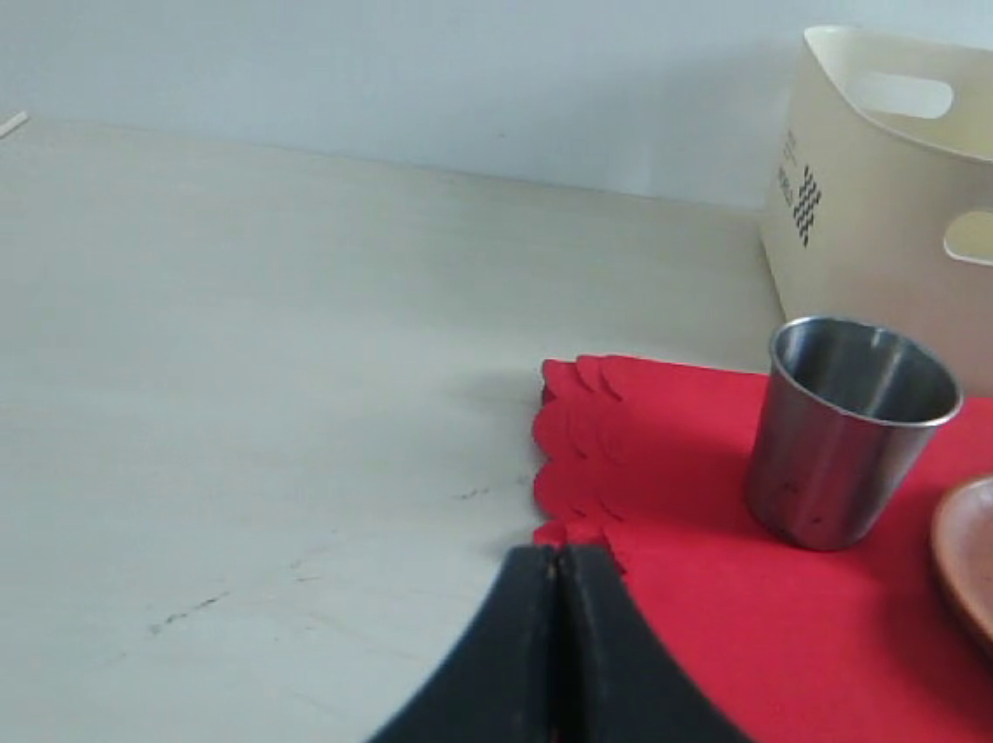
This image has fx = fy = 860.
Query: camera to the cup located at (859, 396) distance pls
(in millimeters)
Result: 369 millimeters.
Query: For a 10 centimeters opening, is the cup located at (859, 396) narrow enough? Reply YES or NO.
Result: YES.
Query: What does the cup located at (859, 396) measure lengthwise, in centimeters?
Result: 9.6 centimeters.
